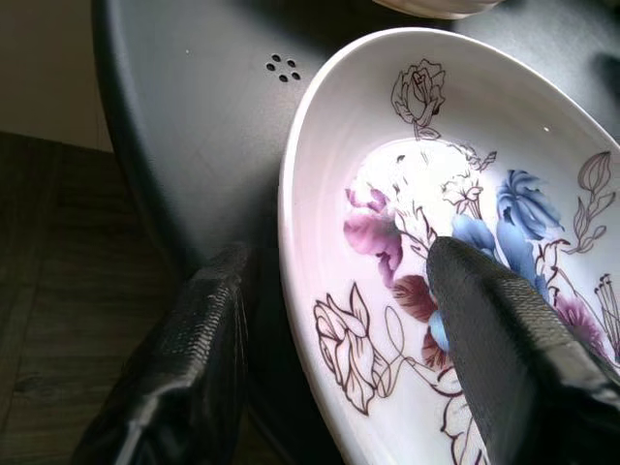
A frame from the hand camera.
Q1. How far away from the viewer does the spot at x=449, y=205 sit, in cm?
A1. 17.0 centimeters from the camera.

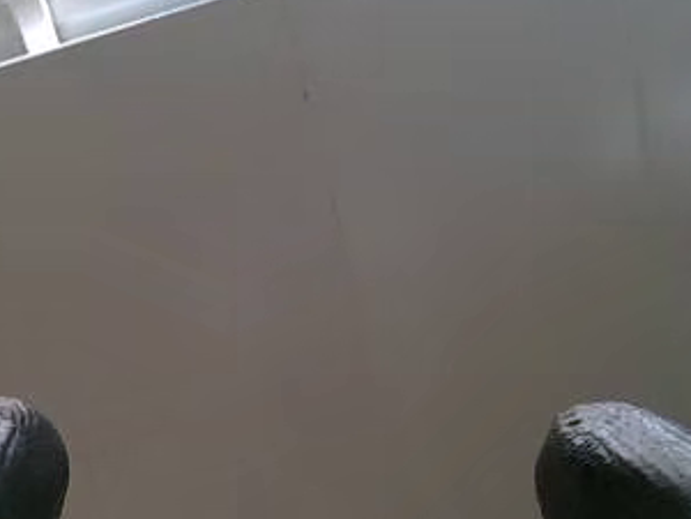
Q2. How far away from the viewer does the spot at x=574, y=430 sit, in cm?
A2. 9.8 centimeters from the camera.

